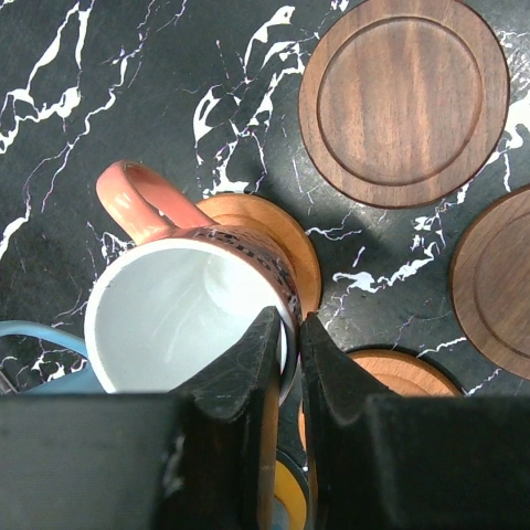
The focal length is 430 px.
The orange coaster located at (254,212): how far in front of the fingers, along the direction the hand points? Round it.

3 inches.

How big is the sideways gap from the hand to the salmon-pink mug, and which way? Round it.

From here, 2 inches left.

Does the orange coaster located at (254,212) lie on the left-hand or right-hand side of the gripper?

From what I can see, left.

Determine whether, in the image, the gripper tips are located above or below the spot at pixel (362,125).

In the image, the gripper tips are below the spot at pixel (362,125).

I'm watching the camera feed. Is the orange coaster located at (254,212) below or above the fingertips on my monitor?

In the photo, the orange coaster located at (254,212) is above the fingertips.

